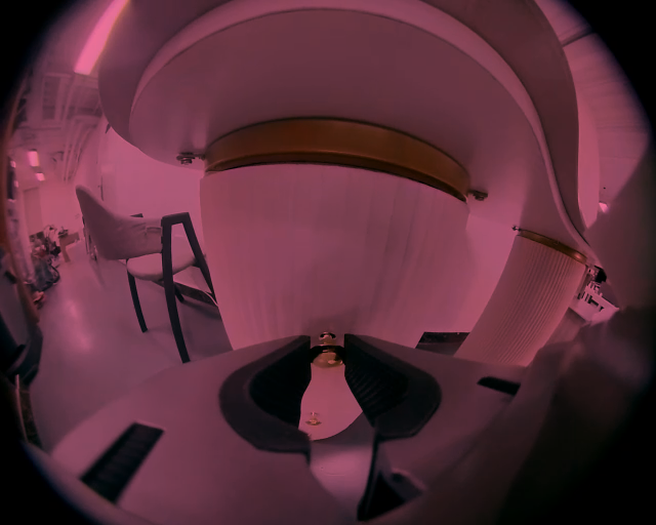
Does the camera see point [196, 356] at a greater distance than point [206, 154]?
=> Yes
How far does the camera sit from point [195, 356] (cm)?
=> 56.4 centimetres
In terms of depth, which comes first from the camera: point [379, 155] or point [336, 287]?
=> Point [379, 155]
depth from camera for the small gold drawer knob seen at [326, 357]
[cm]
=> 9.9 centimetres
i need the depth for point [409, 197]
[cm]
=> 8.8 centimetres
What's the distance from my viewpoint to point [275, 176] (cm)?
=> 8.5 centimetres
